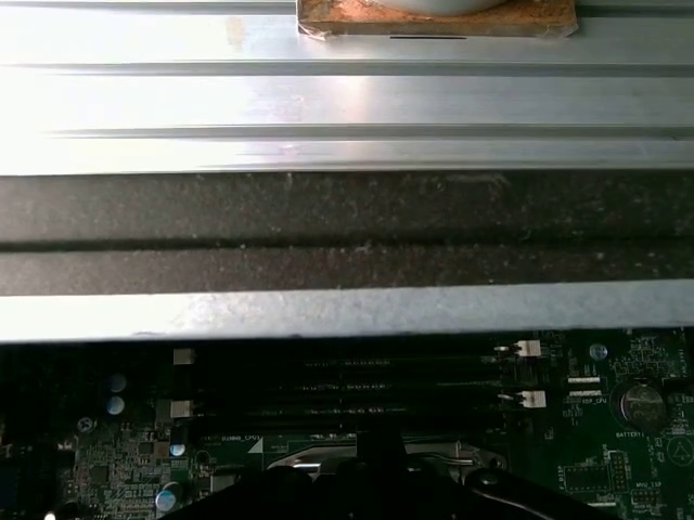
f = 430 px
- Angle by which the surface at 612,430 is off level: 8 deg
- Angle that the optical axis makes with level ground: 72 deg
